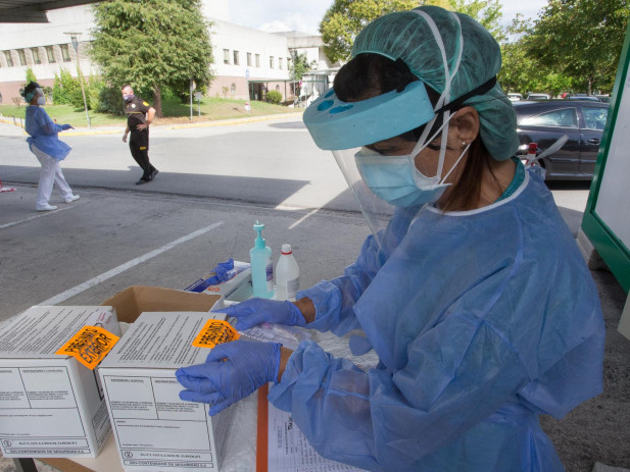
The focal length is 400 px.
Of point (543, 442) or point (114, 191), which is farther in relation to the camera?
point (114, 191)

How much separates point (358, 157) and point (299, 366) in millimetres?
582

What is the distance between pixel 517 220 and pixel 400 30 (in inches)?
20.3

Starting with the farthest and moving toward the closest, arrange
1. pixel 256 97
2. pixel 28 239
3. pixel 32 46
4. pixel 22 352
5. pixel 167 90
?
pixel 256 97 → pixel 32 46 → pixel 167 90 → pixel 28 239 → pixel 22 352

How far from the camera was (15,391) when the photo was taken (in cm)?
101

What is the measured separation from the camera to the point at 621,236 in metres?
3.29

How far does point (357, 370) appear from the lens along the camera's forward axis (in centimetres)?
101

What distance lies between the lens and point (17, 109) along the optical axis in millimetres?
27219

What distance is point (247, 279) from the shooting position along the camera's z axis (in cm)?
188

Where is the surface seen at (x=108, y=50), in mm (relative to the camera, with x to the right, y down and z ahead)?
(-10828, -9752, 20917)

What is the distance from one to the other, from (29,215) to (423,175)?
6539 mm

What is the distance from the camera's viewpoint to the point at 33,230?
203 inches

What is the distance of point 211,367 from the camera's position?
949 mm

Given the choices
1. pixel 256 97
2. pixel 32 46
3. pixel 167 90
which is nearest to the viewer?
pixel 167 90

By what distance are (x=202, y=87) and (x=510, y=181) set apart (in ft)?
85.4

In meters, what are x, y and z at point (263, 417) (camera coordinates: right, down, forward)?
(-0.15, 0.52, 1.15)

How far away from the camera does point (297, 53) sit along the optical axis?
161 ft

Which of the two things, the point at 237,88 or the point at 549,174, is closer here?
the point at 549,174

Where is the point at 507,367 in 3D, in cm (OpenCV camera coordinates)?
(39, 26, 80)

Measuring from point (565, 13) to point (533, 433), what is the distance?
572 inches

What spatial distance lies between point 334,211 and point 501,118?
187 inches

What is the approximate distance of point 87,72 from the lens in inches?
1120

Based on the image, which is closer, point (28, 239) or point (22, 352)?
point (22, 352)
